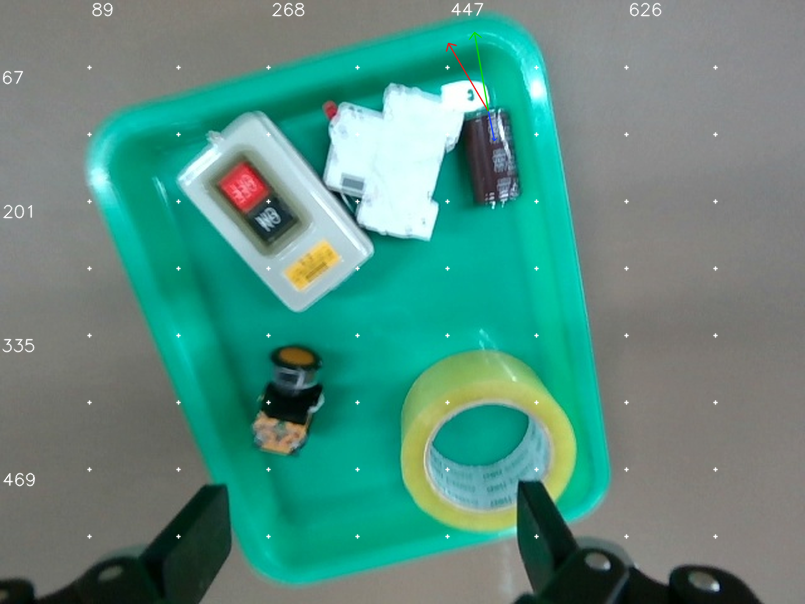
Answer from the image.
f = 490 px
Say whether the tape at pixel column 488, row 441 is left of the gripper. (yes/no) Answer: no
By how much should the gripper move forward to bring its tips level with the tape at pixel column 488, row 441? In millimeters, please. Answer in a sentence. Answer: Projected onto the approach axis, the distance from the fingertips to the tape at pixel column 488, row 441 comes to 189 millimeters.
